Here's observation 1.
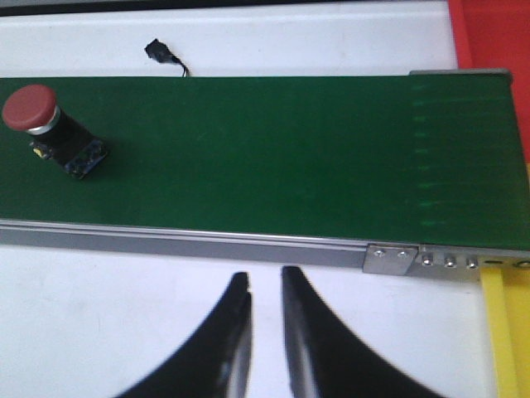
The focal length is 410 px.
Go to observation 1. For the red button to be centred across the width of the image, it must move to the right.
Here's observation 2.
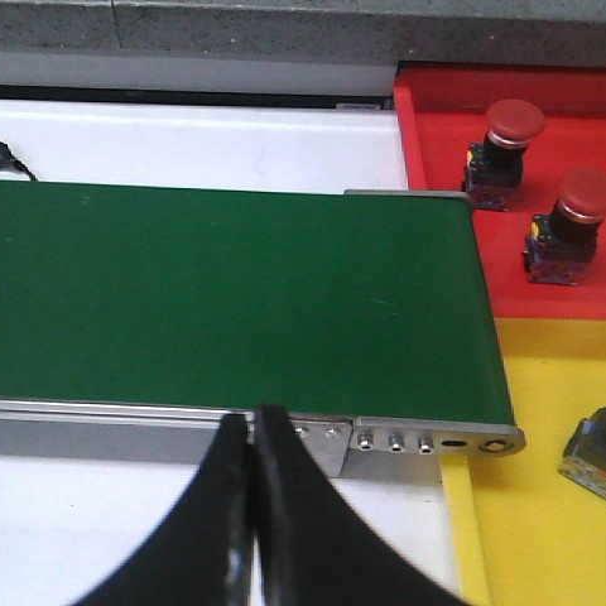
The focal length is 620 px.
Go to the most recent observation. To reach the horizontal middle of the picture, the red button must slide left.
